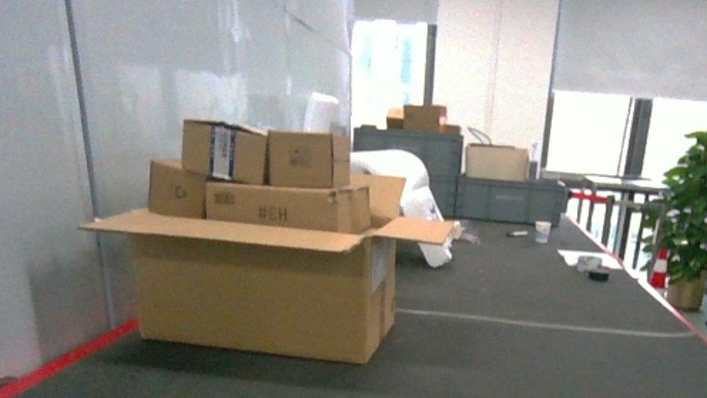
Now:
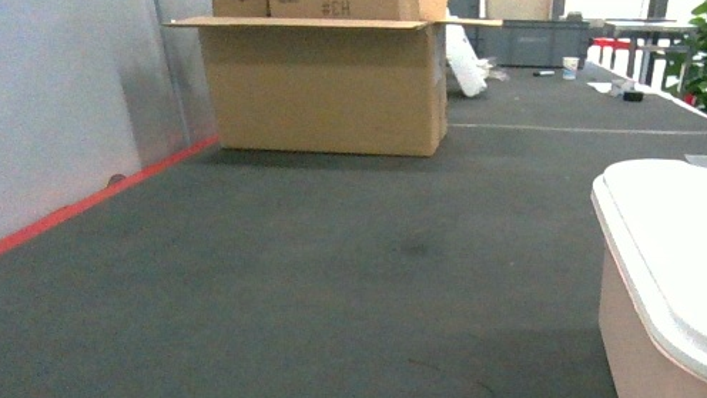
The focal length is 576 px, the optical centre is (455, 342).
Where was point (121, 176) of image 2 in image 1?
[11, 378]
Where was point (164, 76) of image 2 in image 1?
[91, 261]
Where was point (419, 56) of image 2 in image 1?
[355, 268]
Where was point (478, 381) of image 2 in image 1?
out of view
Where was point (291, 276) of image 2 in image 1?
out of view
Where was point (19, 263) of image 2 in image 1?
out of view
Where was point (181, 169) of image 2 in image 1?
[83, 370]
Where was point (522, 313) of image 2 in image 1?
out of view
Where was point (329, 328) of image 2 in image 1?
out of view
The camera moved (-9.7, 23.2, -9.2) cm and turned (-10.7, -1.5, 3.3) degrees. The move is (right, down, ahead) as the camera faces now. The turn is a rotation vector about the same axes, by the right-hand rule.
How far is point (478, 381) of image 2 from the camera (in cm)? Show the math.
Match in image 1: out of view, so can't triangulate
Depth ≈ 49.4 cm
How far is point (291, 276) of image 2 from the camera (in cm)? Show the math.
Match in image 1: out of view, so can't triangulate
Depth ≈ 67.9 cm
